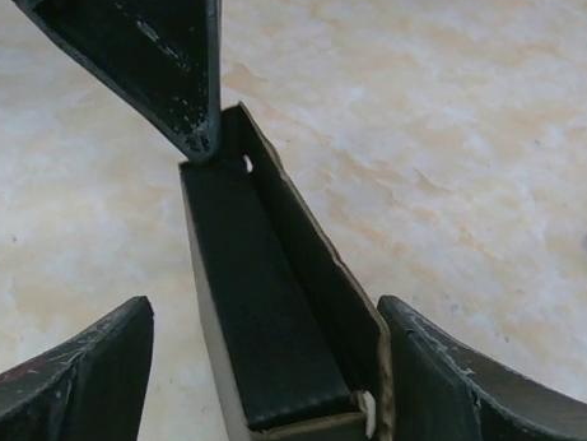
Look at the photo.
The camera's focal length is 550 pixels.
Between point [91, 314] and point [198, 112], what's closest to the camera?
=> Point [198, 112]
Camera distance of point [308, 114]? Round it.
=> 37 cm
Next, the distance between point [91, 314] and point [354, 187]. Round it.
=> 16 cm
